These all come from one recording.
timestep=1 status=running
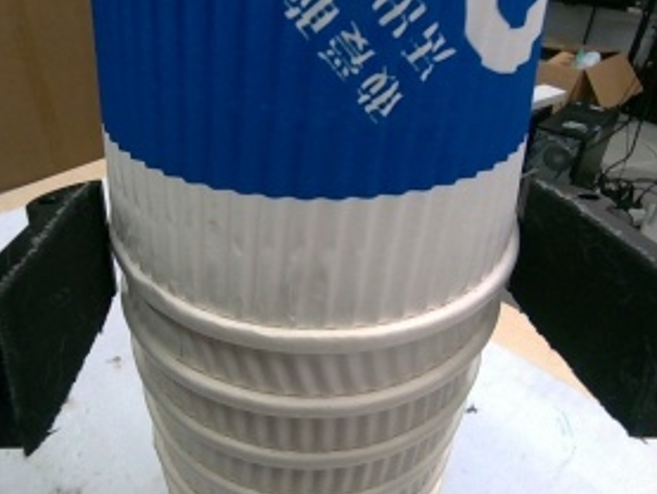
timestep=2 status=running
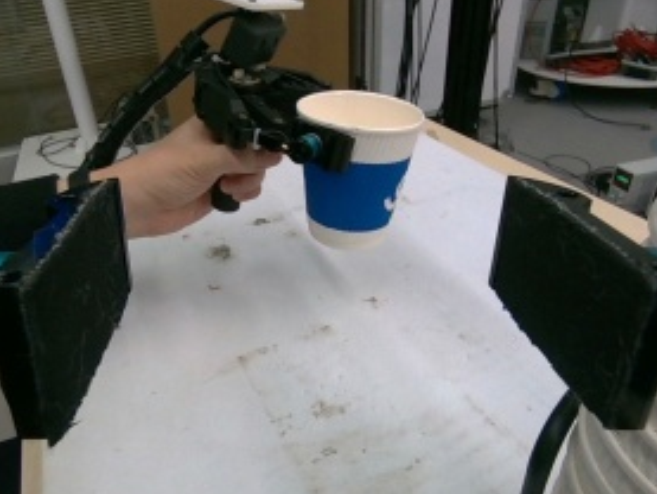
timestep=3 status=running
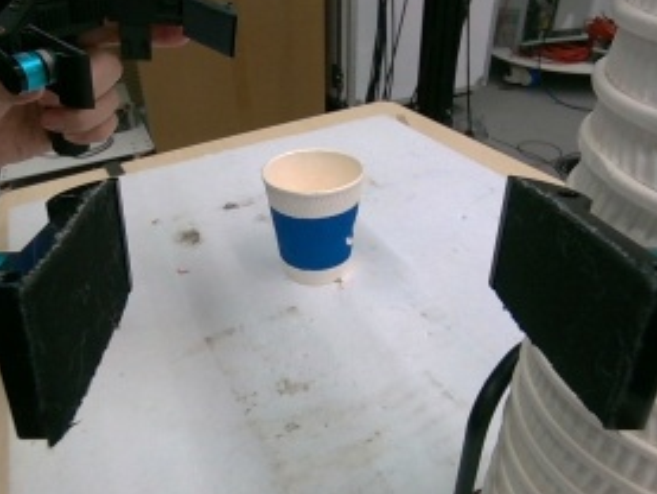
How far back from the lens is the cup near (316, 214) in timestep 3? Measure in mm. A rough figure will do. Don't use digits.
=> three hundred eighty-five millimetres
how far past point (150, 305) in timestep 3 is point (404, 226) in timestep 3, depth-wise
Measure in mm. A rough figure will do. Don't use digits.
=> ninety-four millimetres
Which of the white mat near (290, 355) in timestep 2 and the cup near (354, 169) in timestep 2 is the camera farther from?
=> the white mat
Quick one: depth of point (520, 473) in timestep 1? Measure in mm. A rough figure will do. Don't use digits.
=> three hundred sixty millimetres
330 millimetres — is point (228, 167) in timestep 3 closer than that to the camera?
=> no
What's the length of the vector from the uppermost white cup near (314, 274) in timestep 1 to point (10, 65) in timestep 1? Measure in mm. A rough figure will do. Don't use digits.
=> two thousand eight millimetres
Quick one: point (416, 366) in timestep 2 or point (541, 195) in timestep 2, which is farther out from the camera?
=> point (416, 366) in timestep 2
